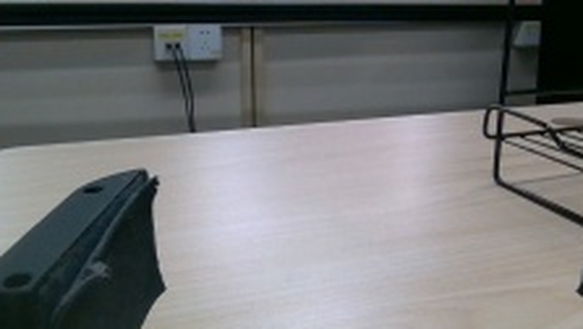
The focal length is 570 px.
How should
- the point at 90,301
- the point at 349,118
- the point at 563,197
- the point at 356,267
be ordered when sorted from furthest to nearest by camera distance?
the point at 349,118 → the point at 563,197 → the point at 356,267 → the point at 90,301

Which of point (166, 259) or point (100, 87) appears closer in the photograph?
point (166, 259)

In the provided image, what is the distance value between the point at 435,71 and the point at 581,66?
37.4 cm

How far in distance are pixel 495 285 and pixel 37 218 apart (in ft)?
0.864

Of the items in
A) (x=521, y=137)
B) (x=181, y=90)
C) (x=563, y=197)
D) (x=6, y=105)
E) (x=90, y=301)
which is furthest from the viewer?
(x=181, y=90)

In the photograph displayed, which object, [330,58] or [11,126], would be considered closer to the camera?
[11,126]

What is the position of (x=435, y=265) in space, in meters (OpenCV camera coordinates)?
(0.073, 0.051, 0.285)

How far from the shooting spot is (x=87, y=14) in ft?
4.070

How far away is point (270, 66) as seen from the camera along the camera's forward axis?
151.0 centimetres

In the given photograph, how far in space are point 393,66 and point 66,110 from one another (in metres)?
0.847

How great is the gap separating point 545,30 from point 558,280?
139.6cm

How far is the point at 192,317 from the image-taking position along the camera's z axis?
0.800 feet

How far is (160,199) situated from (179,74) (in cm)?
110.9

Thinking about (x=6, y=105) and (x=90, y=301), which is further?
(x=6, y=105)

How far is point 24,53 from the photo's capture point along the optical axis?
129.7 centimetres

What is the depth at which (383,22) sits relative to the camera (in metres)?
1.505

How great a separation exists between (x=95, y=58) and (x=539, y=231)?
4.038ft

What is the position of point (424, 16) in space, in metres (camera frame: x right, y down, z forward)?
(0.354, -0.391, 1.490)

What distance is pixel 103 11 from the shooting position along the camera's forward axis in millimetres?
1251

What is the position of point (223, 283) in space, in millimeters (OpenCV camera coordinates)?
(-32, 56, 270)

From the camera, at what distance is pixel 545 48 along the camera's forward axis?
4.889 ft

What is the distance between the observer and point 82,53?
1342mm

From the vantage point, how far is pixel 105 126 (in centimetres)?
141.5
